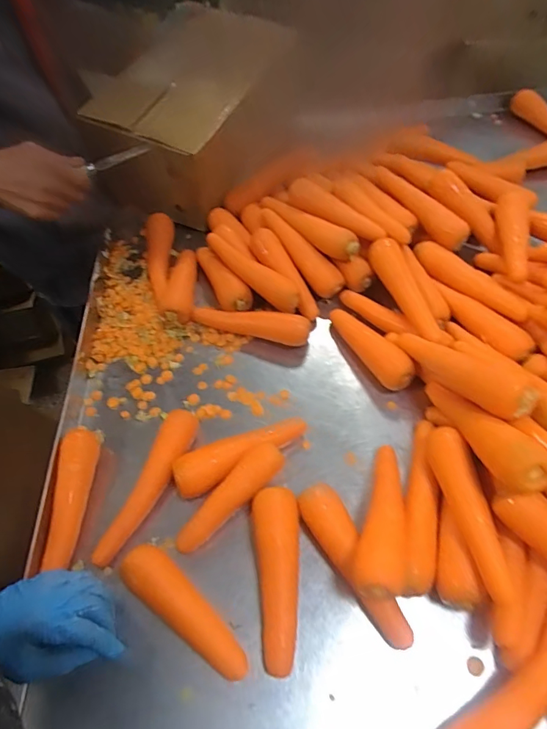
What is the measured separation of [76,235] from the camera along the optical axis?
766mm

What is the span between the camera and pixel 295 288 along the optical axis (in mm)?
640

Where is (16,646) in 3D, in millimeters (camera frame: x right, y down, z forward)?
(-222, 245, 370)

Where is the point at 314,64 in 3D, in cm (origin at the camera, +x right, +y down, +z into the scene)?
(8.7, -63.5, 90.5)

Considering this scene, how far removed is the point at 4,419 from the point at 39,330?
420 millimetres

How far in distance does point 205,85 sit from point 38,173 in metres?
0.33

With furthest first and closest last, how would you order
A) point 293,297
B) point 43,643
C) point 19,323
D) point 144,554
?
point 19,323, point 293,297, point 144,554, point 43,643

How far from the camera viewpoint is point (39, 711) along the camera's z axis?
1.341ft

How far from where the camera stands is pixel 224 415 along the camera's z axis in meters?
0.59

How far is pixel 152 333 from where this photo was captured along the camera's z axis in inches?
26.44

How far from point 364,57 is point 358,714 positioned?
3.855 ft

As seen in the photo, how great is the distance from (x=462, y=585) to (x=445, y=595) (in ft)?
0.07

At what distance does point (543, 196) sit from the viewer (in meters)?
0.83

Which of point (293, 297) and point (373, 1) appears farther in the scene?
point (373, 1)

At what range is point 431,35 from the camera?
0.96m

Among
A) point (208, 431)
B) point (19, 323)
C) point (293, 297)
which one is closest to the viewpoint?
point (208, 431)

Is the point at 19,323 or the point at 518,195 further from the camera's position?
the point at 19,323

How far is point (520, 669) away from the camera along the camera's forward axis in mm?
392

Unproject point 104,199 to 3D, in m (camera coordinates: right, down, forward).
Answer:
(-0.306, -0.299, 0.774)

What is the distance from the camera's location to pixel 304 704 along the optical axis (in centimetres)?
40.8

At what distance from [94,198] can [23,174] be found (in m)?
0.20

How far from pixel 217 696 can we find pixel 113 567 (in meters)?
0.17

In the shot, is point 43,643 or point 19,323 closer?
point 43,643
